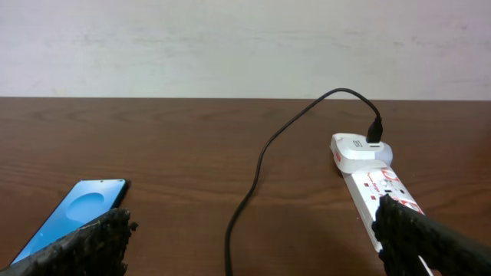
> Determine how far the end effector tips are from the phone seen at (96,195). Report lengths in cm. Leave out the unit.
30.8
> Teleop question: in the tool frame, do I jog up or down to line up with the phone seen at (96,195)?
down
